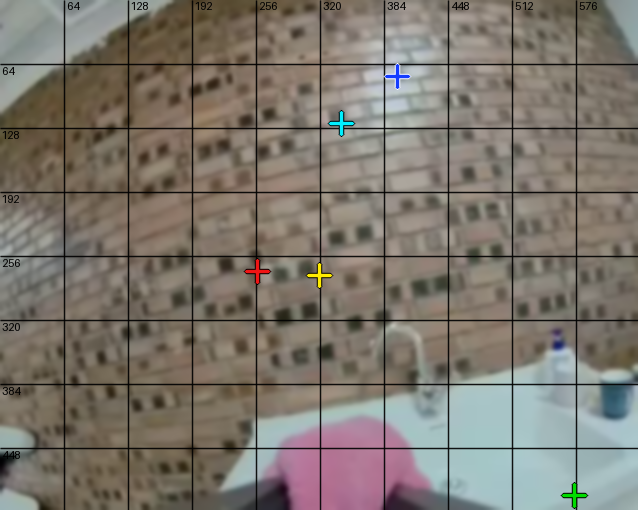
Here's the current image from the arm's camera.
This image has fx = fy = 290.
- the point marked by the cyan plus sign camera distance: 87.4 cm
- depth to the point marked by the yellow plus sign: 81.6 cm
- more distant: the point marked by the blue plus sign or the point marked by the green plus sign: the point marked by the blue plus sign
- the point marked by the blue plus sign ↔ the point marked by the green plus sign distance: 111.8 cm
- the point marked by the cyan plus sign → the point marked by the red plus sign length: 49.9 cm
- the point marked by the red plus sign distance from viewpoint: 83.3 cm
